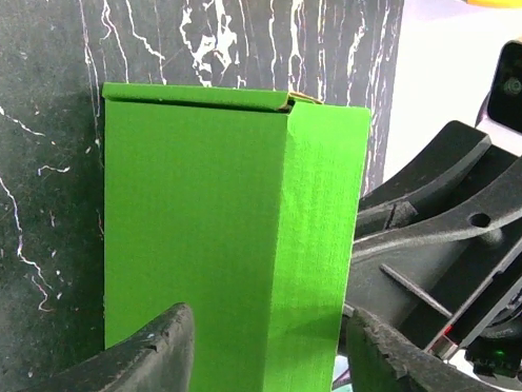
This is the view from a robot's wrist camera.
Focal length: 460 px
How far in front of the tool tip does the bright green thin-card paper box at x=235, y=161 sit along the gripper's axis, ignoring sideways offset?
0.029 m.
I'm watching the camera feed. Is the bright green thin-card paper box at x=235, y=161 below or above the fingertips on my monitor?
Above.
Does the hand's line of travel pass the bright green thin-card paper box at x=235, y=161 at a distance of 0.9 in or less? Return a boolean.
False
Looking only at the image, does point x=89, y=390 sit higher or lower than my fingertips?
Lower.
